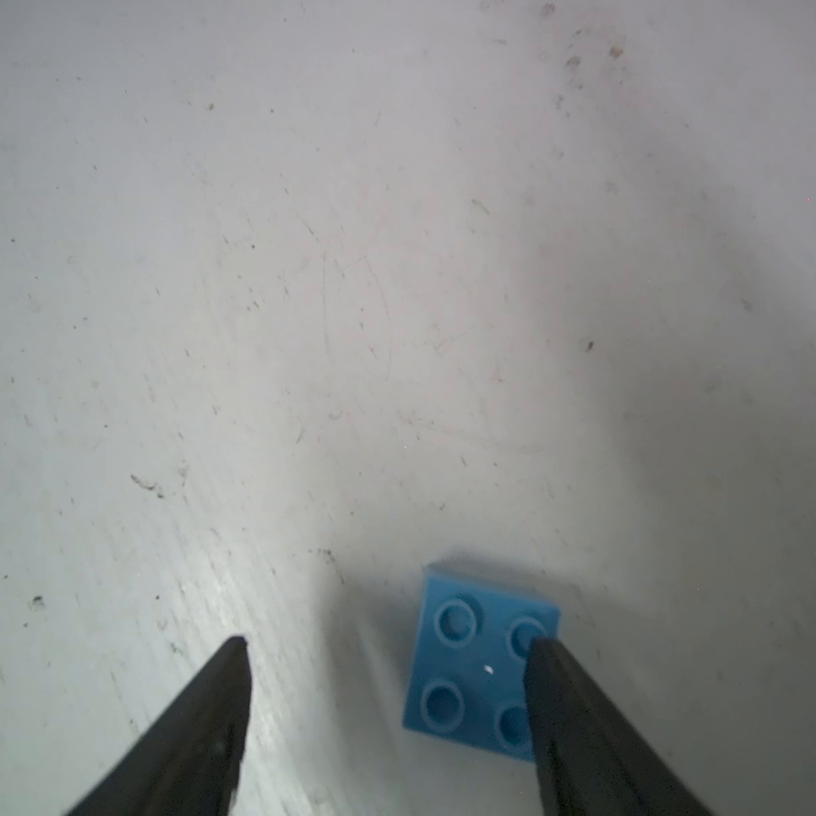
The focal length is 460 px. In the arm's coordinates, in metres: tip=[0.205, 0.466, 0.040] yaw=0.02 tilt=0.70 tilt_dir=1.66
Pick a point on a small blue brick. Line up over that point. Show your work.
Small blue brick: at (481, 624)
Spot straight below the gripper: (393, 633)
Gap right in the image ≈ 0.021 m
Gap up in the image ≈ 0.006 m
Image right, in the arm's axes = (cos(yaw), sin(yaw)) = (cos(0.02), sin(0.02)) = (1.000, 0.020)
Image up, in the arm's axes = (-sin(yaw), cos(yaw)) = (-0.020, 1.000)
Move = gap right × image right + gap up × image up = 0.021 × (1.000, 0.020) + 0.006 × (-0.020, 1.000) = (0.021, 0.006) m
New position = tip + move = (0.205, 0.466) + (0.021, 0.006) = (0.226, 0.472) m
Distance to move = √(0.021² + 0.006²) = 0.022 m
Lined up before the move (within 0.02 m)? 0.022 ≥ 0.02, so no
